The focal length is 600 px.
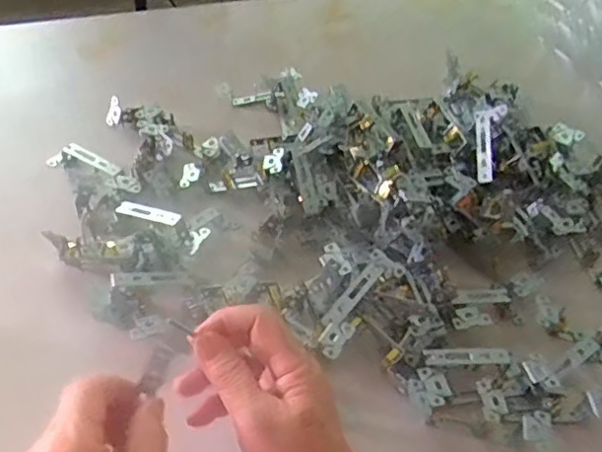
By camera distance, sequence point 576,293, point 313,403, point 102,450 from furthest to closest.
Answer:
1. point 576,293
2. point 313,403
3. point 102,450

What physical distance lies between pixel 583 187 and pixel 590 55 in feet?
0.742

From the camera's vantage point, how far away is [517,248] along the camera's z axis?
1.881 ft

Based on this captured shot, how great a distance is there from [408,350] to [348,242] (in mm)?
124

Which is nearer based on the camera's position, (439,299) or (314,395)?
(314,395)

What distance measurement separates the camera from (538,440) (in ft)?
1.477

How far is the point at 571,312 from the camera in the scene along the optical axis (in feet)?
1.976

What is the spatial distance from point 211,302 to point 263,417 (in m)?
0.157

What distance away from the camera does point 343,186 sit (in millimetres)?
588

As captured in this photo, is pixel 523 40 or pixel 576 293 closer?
pixel 576 293

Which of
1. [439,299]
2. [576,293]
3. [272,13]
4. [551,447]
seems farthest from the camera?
[272,13]

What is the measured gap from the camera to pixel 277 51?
806 mm

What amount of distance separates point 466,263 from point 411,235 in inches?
3.17

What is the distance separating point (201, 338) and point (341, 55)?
47.3 centimetres

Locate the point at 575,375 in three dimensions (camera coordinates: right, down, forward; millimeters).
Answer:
(225, 122, 507)

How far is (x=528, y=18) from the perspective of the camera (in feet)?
2.766

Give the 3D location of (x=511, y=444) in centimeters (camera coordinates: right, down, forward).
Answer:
(15.6, 16.1, 45.6)

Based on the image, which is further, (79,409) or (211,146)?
(211,146)

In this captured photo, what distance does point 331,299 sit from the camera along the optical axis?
50.5 cm

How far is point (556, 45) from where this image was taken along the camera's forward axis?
2.739 ft

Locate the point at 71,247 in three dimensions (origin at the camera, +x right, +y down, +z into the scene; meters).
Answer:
(-0.205, 0.019, 0.530)

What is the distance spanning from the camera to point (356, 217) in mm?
556

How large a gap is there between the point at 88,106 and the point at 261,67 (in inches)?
9.39
